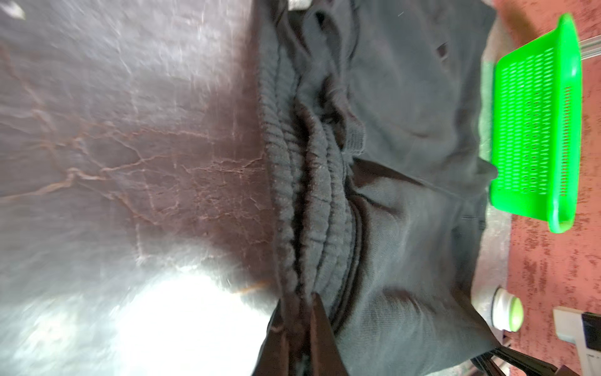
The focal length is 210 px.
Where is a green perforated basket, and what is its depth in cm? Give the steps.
Position in the image: (537, 110)
Edge pixels: (533, 217), (540, 37)
Size in the image = sqrt((540 - 533)**2 + (217 - 37)**2) = 180 px
Physical size ~ 31.3 cm
Distance = focal length * physical size / size in the image = 210 * 31.3 / 180 = 36.5 cm
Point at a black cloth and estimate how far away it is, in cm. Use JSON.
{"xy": [357, 54], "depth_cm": 17.6}
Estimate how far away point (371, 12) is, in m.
0.18
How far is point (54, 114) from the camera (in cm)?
10.5
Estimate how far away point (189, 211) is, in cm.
13.9
